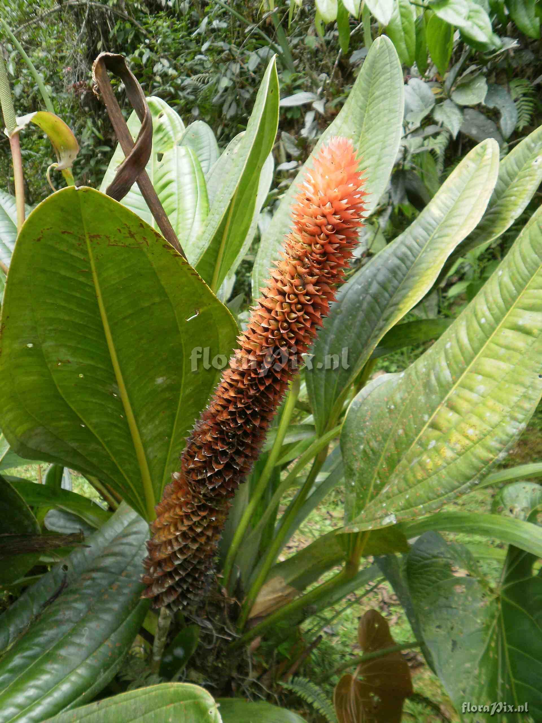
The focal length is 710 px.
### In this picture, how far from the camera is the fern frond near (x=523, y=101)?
1.488 meters

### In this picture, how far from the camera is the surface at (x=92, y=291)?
0.461 meters

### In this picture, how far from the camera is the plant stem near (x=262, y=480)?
0.673 meters

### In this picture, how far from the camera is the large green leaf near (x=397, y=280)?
0.646 meters

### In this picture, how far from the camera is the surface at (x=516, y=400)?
0.458 meters

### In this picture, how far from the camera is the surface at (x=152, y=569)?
0.538 meters

